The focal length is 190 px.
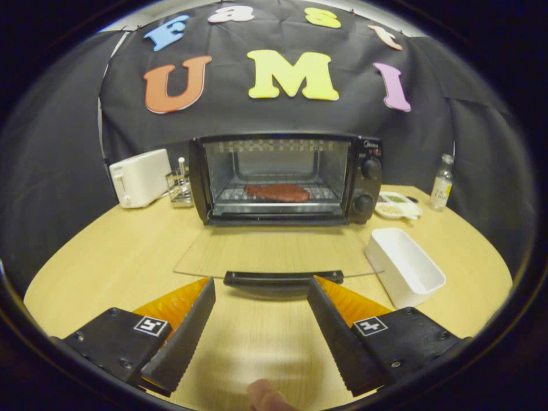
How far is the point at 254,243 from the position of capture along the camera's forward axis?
0.993 feet

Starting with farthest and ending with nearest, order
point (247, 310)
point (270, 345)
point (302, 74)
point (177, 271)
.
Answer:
point (302, 74)
point (177, 271)
point (247, 310)
point (270, 345)

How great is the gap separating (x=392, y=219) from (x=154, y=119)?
912 millimetres

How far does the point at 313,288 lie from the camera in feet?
0.415

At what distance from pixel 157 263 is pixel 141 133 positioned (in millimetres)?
685

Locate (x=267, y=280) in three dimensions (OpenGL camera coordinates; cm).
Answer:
(-0.6, -8.8, -17.5)

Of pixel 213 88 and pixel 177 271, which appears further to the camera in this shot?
pixel 213 88

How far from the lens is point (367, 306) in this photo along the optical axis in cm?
8.7

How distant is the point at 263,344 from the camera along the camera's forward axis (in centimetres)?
13.6

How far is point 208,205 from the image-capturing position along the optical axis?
325mm

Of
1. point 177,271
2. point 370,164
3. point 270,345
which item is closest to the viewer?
point 270,345

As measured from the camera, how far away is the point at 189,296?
4.04 inches

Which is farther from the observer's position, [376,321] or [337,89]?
[337,89]

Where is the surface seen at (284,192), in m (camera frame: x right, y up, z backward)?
(0.021, 0.028, -0.357)

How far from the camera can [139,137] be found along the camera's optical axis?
58.2cm

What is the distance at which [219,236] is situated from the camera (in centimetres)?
32.0

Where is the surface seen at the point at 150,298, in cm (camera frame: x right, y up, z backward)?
(-16.4, -14.4, -17.4)

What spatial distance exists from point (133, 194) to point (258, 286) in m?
0.470

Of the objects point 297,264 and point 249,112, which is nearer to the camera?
point 297,264

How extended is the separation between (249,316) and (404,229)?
1.221ft

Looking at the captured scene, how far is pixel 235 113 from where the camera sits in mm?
594

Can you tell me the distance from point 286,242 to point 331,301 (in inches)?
8.22

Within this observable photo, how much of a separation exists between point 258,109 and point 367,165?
1.651 ft
